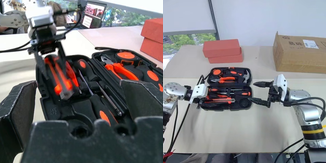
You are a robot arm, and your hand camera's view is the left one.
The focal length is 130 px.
Input: Can you measure the knife at <58, 81> to the case at <55, 110>?
Output: 5.1 cm
Input: Can you measure the spot at <68, 69> to the spot at <95, 20>?
Output: 77.2 cm
Input: Can you measure the spot at <17, 69> to the spot at <161, 58>?
Output: 41.8 cm
Input: Can you measure the spot at <74, 106> to the spot at <124, 119>?
Output: 8.8 cm
Input: What distance is the case at <55, 110> from the camera at?
Output: 22.2 cm
Input: In this picture, how far from the camera is the knife at <58, 81>?
Output: 23.6 cm
